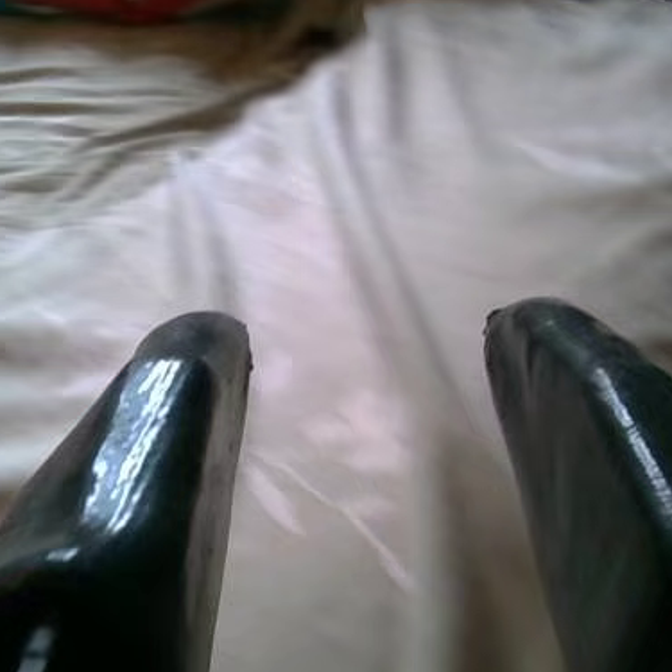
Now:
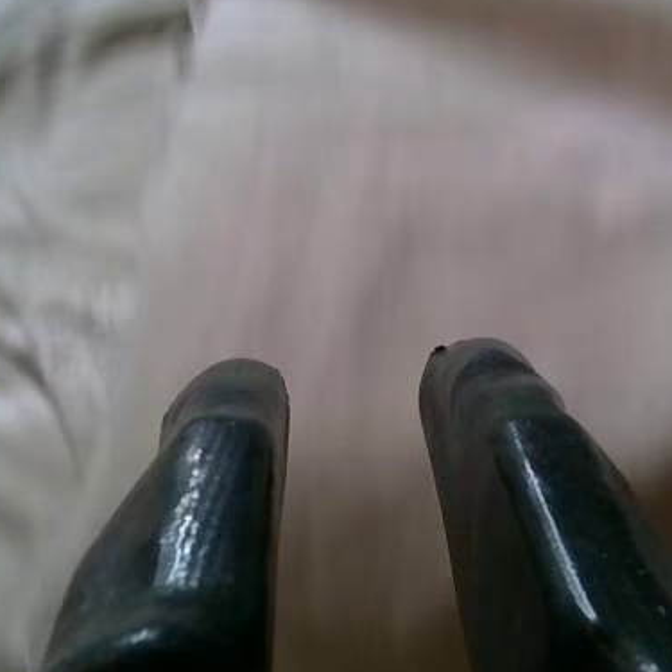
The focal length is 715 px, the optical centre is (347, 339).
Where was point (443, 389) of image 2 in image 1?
on the gripper
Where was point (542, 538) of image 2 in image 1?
on the gripper
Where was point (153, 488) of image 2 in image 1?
on the gripper
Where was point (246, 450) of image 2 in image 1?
on the gripper
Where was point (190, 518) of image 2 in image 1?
on the gripper
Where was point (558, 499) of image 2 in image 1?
on the gripper
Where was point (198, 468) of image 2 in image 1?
on the gripper
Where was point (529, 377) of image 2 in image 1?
on the gripper
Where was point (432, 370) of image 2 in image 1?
on the gripper
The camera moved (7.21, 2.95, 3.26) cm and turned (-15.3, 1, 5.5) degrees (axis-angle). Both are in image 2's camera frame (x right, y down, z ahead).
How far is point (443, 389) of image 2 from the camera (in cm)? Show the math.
In image 1: it moves with the camera, so can't triangulate
Depth: about 9.4 cm
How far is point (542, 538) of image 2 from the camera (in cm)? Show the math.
In image 1: it moves with the camera, so can't triangulate
Depth: about 6.0 cm
